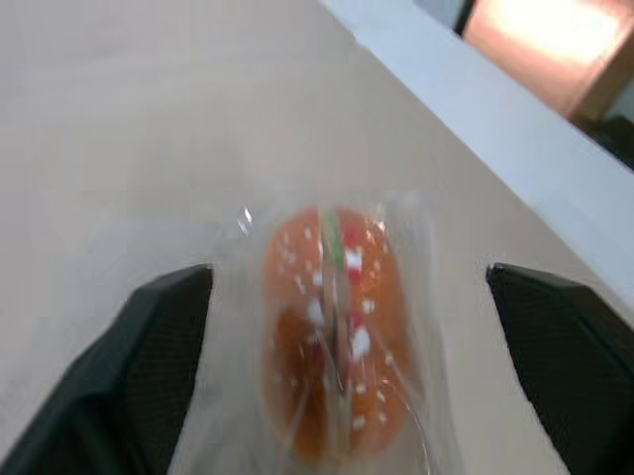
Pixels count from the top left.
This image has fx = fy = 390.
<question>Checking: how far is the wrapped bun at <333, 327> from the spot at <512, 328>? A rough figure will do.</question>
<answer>4 centimeters</answer>
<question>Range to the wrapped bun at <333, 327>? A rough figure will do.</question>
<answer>11 centimeters</answer>
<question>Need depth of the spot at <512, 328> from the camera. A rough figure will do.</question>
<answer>9 centimeters</answer>
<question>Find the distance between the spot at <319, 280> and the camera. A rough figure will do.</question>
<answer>11 centimeters</answer>
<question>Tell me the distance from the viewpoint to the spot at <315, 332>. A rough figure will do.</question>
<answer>11 centimeters</answer>
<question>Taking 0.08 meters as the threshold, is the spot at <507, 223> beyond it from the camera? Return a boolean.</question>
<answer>True</answer>
